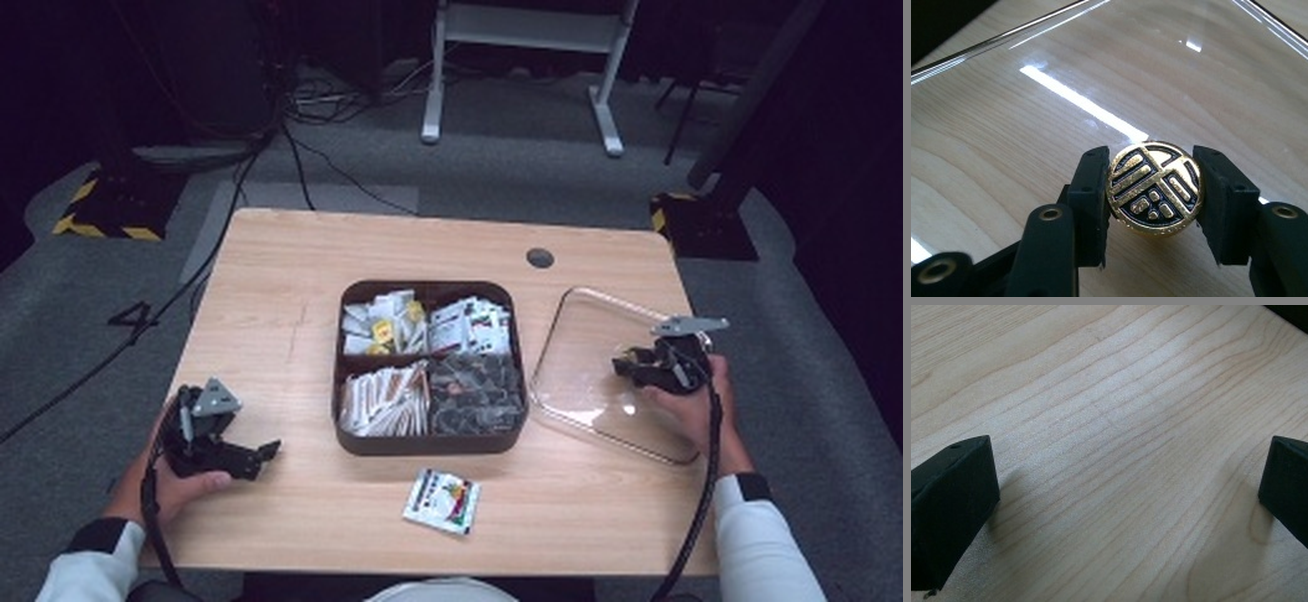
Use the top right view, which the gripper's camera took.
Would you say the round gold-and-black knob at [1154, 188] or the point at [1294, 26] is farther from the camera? point at [1294, 26]
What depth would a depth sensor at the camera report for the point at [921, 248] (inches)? 5
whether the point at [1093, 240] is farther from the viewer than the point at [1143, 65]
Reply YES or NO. NO
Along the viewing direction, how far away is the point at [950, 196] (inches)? 5
